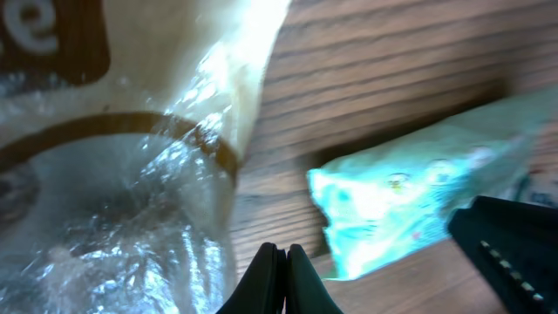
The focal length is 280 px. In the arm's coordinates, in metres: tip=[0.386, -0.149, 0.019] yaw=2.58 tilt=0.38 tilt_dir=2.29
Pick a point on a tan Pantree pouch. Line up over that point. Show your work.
Tan Pantree pouch: pixel (132, 73)
Spot straight below the gripper: (253, 203)
Gap right in the image ≈ -0.030 m
Gap up in the image ≈ 0.061 m
Image right, in the arm's axes = (cos(yaw), sin(yaw)) = (cos(2.58), sin(2.58)) = (-0.846, 0.533)
Image up, in the arm's axes = (-sin(yaw), cos(yaw)) = (-0.533, -0.846)
Move = gap right × image right + gap up × image up = -0.030 × (-0.846, 0.533) + 0.061 × (-0.533, -0.846) = (-0.007, -0.068) m
Goal = tip + move = (0.386, -0.149) + (-0.007, -0.068) = (0.379, -0.217) m
Length of the move = √((-0.007)² + (-0.068)²) = 0.068 m
Lined up already (within 0.02 m)? 0.068 ≥ 0.02, so no
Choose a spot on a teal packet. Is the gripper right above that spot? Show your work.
Teal packet: pixel (390, 191)
Spot straight below the gripper: (253, 203)
Gap right in the image ≈ 0.047 m
Gap up in the image ≈ 0.012 m
Image right, in the arm's axes = (cos(yaw), sin(yaw)) = (cos(2.58), sin(2.58)) = (-0.846, 0.533)
Image up, in the arm's axes = (-sin(yaw), cos(yaw)) = (-0.533, -0.846)
Move = gap right × image right + gap up × image up = 0.047 × (-0.846, 0.533) + 0.012 × (-0.533, -0.846) = (-0.046, 0.015) m
Goal = tip + move = (0.386, -0.149) + (-0.046, 0.015) = (0.340, -0.134) m
Length of the move = √((-0.046)² + 0.015²) = 0.048 m
Lined up (within 0.02 m)? 0.048 ≥ 0.02, so no
